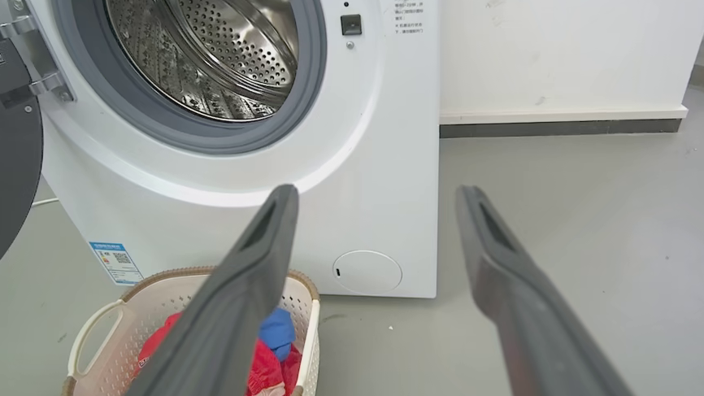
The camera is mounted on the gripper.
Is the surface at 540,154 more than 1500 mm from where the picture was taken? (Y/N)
N
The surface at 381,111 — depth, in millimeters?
Approximately 481 mm.
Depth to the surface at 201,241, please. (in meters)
It's about 0.675 m away.
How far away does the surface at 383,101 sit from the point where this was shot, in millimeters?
It's 473 mm away.
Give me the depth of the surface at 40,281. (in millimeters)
The surface at 40,281 sits about 884 mm away.
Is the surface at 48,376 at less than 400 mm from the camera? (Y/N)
N
